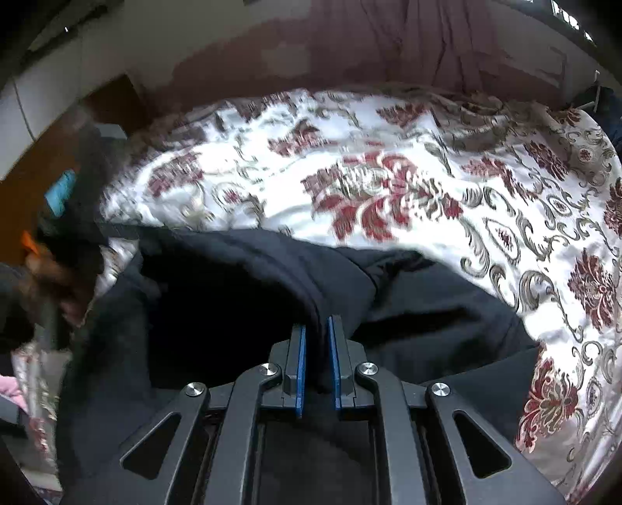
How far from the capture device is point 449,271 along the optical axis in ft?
0.49

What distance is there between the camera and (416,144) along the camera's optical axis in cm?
32.0

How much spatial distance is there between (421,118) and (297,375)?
20.79 inches

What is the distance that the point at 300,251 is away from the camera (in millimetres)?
155

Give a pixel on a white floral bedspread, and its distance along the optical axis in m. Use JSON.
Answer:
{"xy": [389, 155], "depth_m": 0.276}

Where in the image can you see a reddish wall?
(350,47)

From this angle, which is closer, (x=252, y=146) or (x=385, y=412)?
(x=385, y=412)

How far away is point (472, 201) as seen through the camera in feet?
0.80

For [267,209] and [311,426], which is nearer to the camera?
[311,426]

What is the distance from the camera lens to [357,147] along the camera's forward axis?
0.36 meters

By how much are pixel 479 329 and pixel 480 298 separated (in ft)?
0.08

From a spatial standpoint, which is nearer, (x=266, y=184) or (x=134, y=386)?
(x=134, y=386)

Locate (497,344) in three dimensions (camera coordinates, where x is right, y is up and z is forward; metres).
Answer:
(0.117, -0.051, 0.112)

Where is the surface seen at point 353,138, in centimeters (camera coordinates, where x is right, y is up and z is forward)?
(8.3, 25.7, 44.4)

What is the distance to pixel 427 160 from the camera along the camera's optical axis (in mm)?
282

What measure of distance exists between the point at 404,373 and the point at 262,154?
1.613 feet

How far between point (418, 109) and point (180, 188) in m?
0.58

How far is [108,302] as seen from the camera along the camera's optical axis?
214 millimetres

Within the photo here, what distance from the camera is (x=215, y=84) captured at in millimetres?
842
